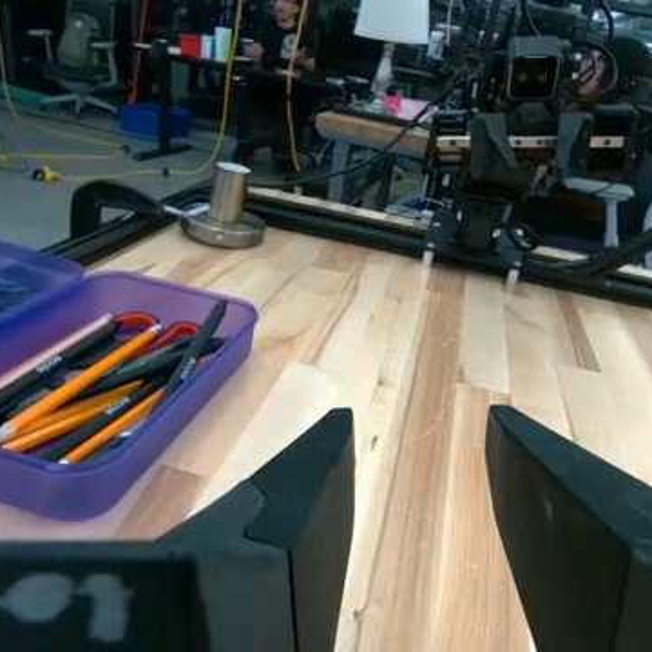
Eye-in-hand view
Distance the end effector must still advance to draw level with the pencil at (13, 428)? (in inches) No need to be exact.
7 in.
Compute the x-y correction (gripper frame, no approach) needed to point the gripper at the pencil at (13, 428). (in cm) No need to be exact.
21 cm left and 10 cm down.
